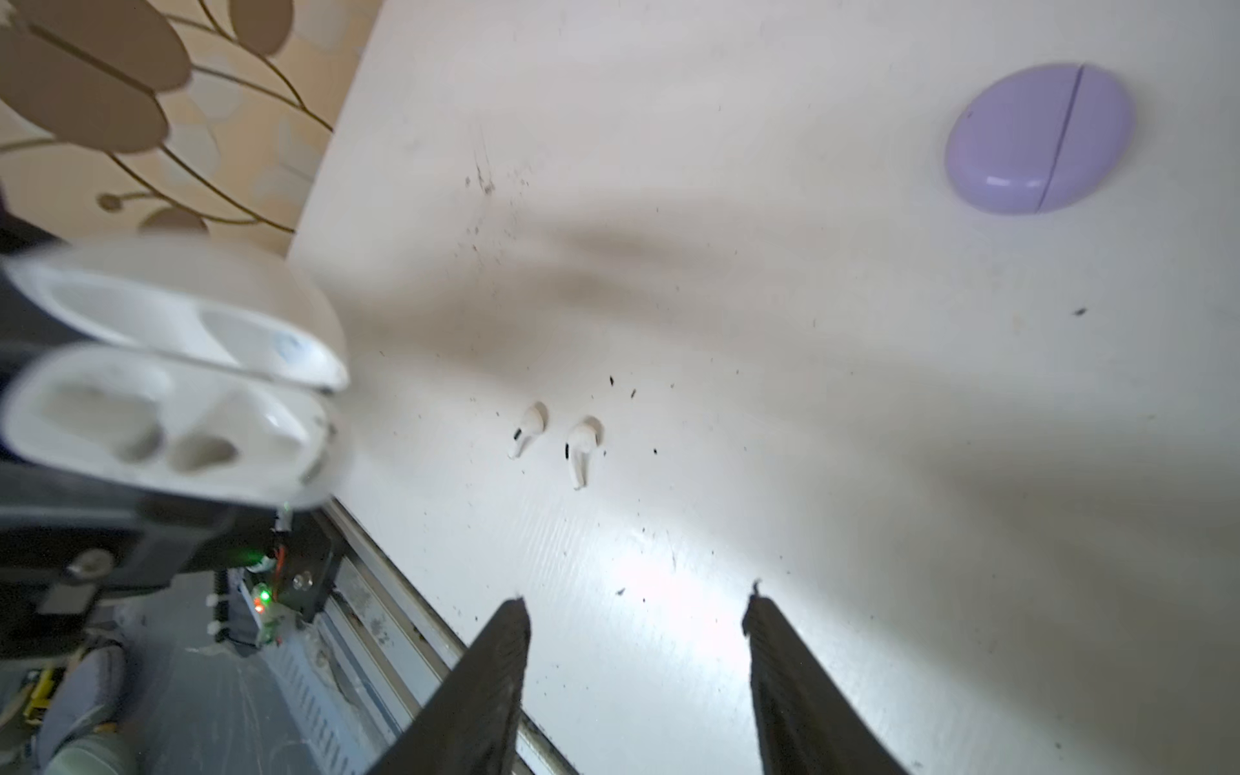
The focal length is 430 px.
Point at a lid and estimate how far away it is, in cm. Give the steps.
Location: (178, 294)
Edge pixels: (169, 352), (195, 236)
Span in the image = sqrt((195 - 169)**2 + (352 - 236)**2) = 119 px
Actual span ~ 2.0 cm
Depth = focal length * actual span / span in the image = 430 * 2.0 / 119 = 7.2 cm
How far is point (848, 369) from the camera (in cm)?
18.1
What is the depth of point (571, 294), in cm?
27.0
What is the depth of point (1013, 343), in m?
0.155
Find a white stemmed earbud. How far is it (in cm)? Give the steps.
Location: (531, 426)
Edge pixels: (516, 458), (540, 406)
Span in the image = sqrt((540 - 516)**2 + (458 - 406)**2) = 57 px
Actual span ~ 3.5 cm
Depth = focal length * actual span / span in the image = 430 * 3.5 / 57 = 26.4 cm
